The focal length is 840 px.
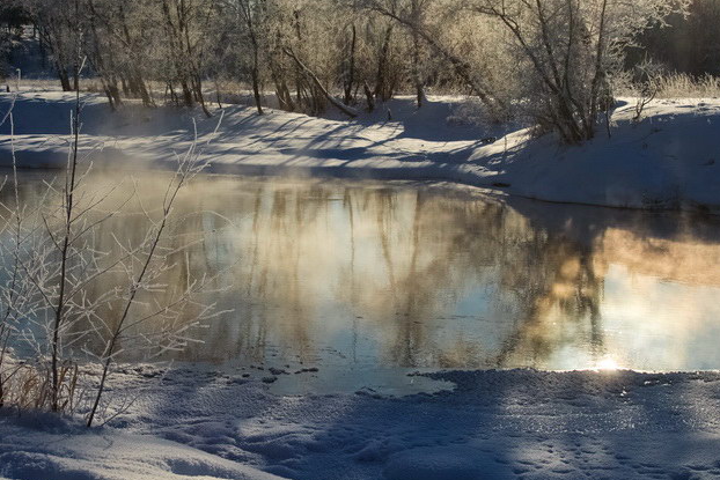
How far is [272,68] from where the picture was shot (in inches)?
1154

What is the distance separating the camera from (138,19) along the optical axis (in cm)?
2728

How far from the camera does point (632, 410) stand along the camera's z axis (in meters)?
5.64

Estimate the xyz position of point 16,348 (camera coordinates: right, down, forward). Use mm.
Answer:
(-2795, 883, 6867)

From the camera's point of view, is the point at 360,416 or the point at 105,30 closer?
the point at 360,416

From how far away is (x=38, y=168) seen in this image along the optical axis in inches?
858

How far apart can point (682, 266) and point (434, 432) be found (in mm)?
6688

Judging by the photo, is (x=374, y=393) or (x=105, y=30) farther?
(x=105, y=30)

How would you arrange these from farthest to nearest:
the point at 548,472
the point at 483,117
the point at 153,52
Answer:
1. the point at 153,52
2. the point at 483,117
3. the point at 548,472

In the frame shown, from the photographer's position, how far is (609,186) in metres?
16.1

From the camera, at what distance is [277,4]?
90.2 ft

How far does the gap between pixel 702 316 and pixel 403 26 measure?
20.5 meters

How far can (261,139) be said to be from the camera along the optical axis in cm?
2391

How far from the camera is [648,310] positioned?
337 inches

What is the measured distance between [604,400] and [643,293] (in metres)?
3.79

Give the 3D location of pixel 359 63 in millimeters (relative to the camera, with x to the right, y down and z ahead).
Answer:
(-24, -6595, 31018)

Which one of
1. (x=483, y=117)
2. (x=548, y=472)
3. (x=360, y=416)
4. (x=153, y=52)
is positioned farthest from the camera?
(x=153, y=52)

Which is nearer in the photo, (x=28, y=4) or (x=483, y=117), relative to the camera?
(x=483, y=117)

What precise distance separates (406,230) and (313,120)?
46.0 feet

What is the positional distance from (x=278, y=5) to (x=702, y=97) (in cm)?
1392

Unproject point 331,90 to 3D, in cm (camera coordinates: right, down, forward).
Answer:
(-117, -617, 3447)

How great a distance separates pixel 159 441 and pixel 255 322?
10.3ft

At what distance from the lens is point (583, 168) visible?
16.9 meters
